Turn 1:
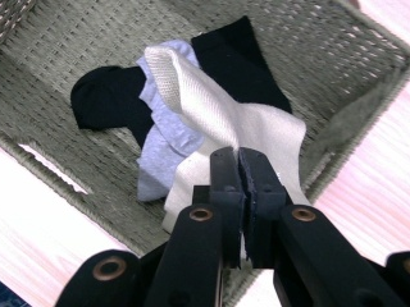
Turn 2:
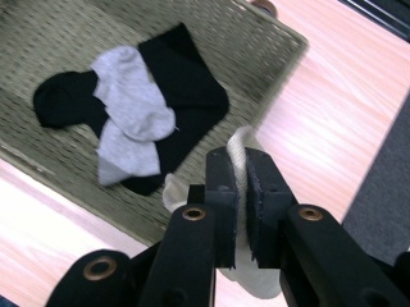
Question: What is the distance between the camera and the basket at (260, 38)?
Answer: 31.5 centimetres

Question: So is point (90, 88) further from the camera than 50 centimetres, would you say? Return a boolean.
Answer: false

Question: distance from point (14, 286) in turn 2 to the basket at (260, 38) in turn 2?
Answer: 43.2 centimetres

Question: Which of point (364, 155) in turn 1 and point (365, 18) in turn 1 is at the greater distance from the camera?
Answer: point (364, 155) in turn 1

